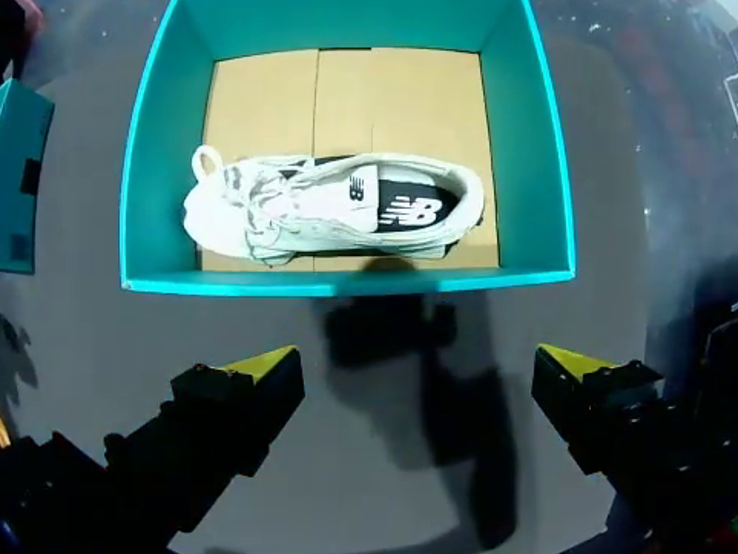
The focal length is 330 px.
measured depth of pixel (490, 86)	31.9 cm
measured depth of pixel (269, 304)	35.5 cm
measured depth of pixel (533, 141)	25.0 cm
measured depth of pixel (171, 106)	25.4 cm
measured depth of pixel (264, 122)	33.5 cm
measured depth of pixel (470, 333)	36.3 cm
